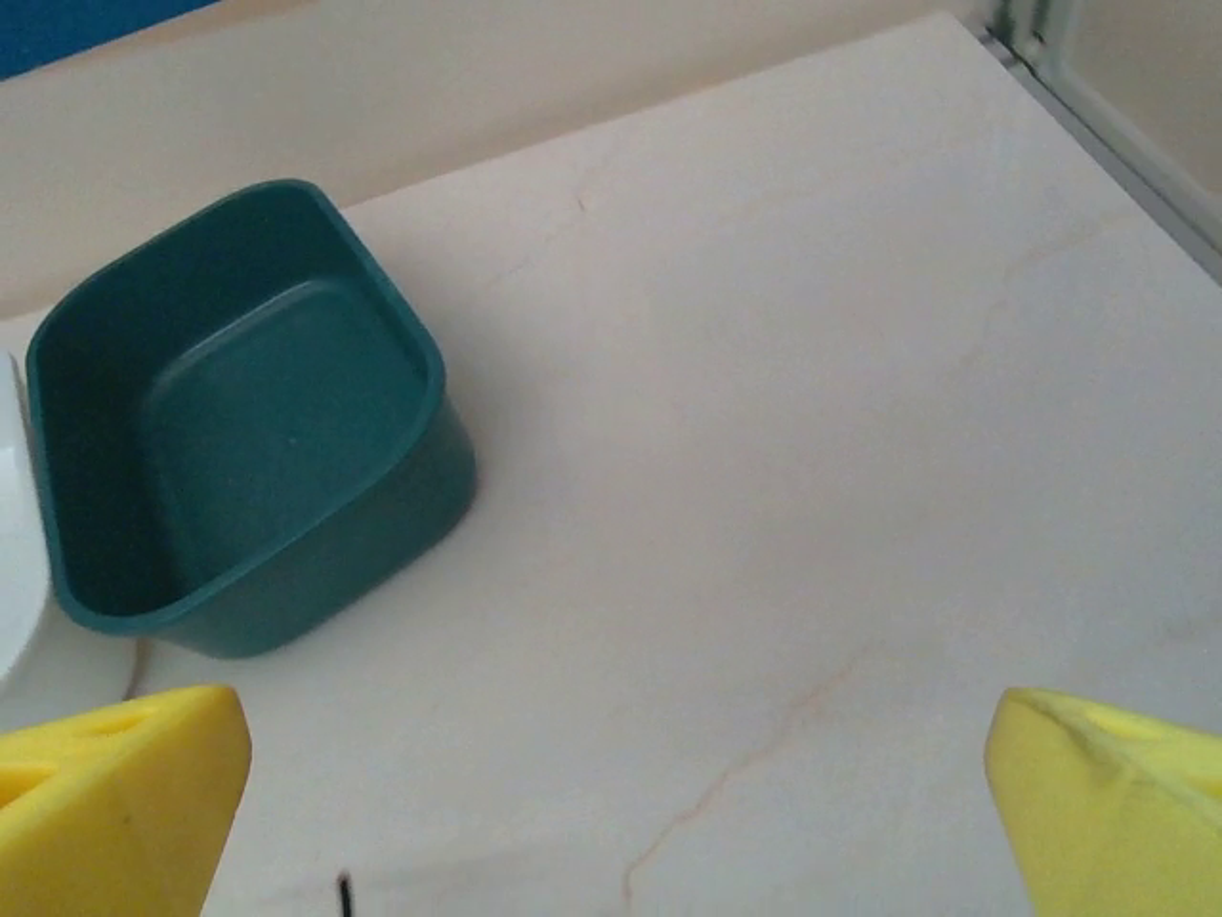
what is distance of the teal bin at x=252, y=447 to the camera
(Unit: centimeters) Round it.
37 centimeters.
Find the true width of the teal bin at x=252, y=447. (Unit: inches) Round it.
6 inches.
